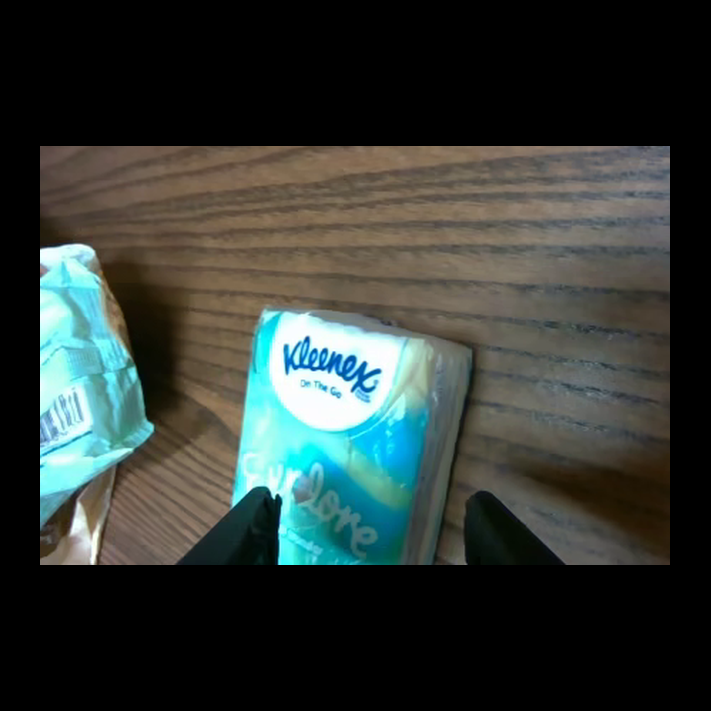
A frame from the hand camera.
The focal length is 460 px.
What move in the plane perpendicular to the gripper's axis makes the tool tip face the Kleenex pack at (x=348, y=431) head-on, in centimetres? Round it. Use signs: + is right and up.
(-1, +1)
